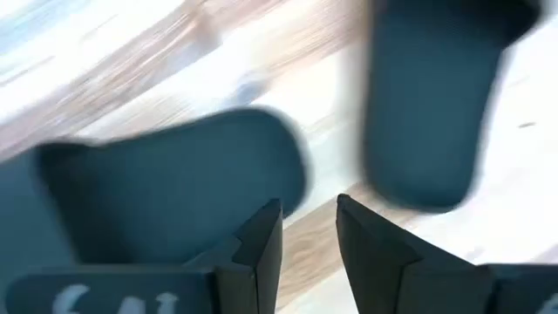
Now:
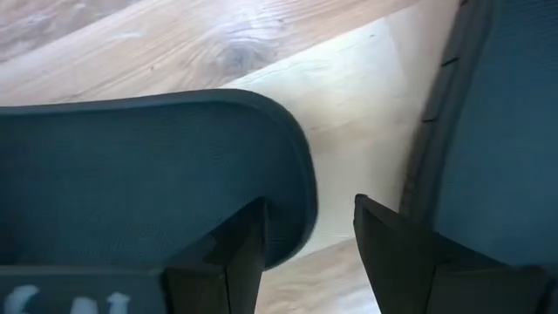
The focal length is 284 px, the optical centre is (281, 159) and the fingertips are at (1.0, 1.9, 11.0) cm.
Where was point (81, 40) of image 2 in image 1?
[149, 96]
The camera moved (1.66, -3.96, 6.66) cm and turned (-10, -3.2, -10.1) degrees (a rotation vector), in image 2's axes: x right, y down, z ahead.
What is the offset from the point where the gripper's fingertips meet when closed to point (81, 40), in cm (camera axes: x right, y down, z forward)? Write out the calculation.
Match in image 1: (149, 96)
Lens distortion: small
Corrected for the turn = (149, 96) rotated by (10, 3.2, 10.1) degrees = (178, 21)
Parallax in x = 178 - 81 = 97 px
Pixels from centre = 178 - 281 = -103 px
Depth = (focal length × move right - pixels from centre × move ahead) / parallax = (284 × 1.66 - (-103) × 6.66) / 97 = (471.44 - (-685.98)) / 97 = 1157.42 / 97 = 11.9 cm
Right of the camera ≈ -8.5 cm
Down from the camera ≈ -5.1 cm
Offset = (right, down, depth) - fingertips = (-8.5, -5.1, 11.9) - (1.0, 1.9, 11.0) = (-9.5, -7.0, 0.9) cm
Between the fingers? no
